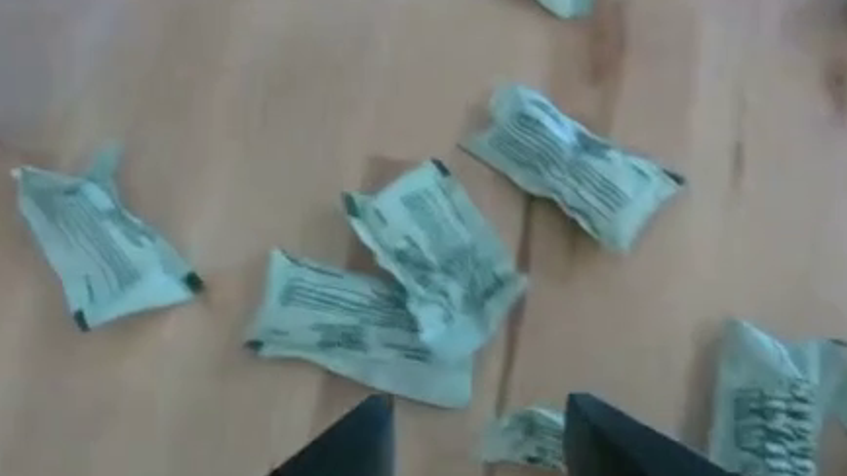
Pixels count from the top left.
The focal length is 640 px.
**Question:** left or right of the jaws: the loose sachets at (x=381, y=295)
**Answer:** Left

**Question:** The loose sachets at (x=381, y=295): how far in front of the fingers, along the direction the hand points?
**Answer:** 2.2 inches

